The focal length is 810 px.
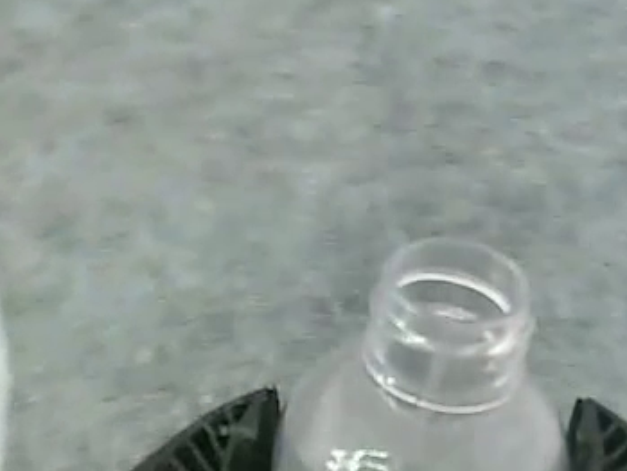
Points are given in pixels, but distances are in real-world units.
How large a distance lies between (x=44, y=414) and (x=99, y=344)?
1.08 inches

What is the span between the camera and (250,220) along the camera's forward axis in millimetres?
291

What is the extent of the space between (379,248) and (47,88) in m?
0.131

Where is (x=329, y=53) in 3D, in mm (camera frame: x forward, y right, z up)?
(321, 7, 71)

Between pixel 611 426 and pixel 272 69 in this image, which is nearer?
pixel 611 426

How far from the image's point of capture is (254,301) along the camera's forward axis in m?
0.281

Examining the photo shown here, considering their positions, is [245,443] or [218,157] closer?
[245,443]

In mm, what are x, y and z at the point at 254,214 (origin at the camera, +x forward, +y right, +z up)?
(292, -21, 7)

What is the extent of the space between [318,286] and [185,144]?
2.78 inches

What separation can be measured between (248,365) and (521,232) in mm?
114

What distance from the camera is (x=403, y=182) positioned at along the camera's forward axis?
0.997 ft

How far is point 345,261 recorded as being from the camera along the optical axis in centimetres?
29.0

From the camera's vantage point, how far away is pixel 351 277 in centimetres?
28.8

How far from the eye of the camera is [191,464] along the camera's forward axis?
11.4 centimetres

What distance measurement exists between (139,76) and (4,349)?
109 millimetres

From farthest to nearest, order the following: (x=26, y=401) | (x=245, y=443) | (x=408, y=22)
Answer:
(x=408, y=22) → (x=26, y=401) → (x=245, y=443)

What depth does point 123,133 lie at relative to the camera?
0.298 metres

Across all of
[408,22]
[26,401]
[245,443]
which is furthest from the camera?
[408,22]

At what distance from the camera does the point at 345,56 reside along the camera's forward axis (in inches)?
12.64

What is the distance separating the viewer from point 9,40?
30.6 centimetres

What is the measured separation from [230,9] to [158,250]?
102 mm

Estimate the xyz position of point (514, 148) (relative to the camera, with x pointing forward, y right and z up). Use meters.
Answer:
(0.315, 0.079, 0.034)

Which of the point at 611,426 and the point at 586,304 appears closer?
the point at 611,426
